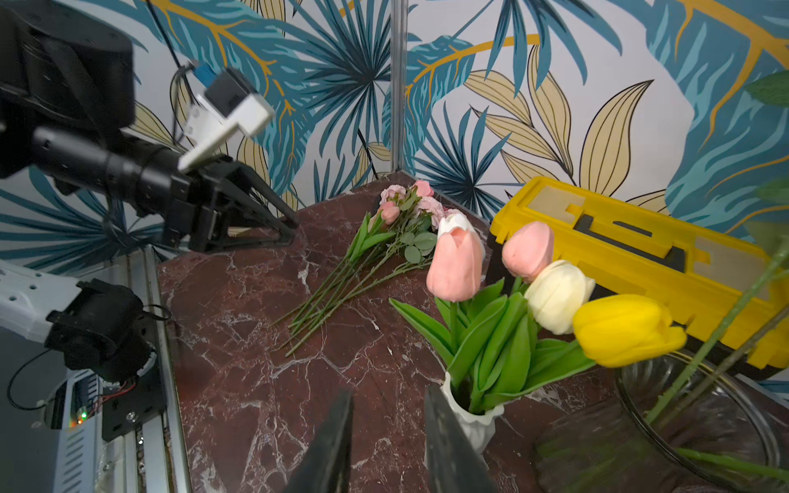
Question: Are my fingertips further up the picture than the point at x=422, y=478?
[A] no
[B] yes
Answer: [B] yes

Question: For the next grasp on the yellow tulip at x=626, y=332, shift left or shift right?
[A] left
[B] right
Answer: [B] right

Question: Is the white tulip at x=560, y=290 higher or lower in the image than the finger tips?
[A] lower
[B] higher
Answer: [B] higher

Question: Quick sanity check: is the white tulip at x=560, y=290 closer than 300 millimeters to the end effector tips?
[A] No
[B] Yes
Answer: [B] Yes

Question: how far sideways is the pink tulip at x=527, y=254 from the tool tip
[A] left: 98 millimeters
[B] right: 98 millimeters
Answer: [B] right: 98 millimeters

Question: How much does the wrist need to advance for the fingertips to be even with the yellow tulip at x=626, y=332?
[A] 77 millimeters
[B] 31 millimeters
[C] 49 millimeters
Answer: [C] 49 millimeters

